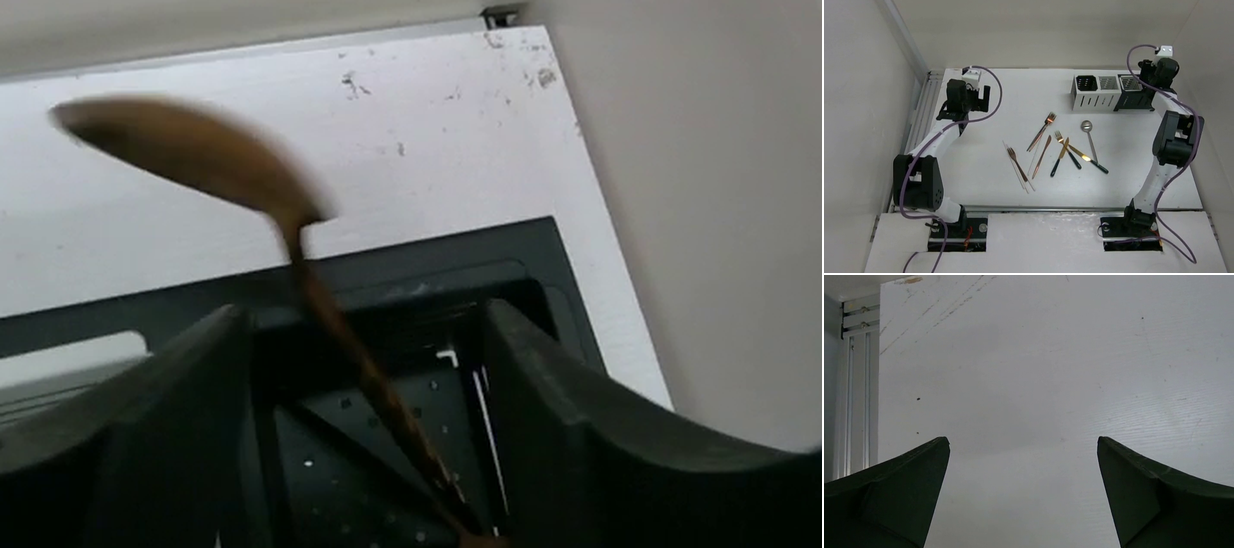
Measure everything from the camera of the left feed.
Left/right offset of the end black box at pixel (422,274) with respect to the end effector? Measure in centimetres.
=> right by 1.3 centimetres
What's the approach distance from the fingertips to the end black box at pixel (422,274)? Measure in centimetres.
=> 2.2 centimetres
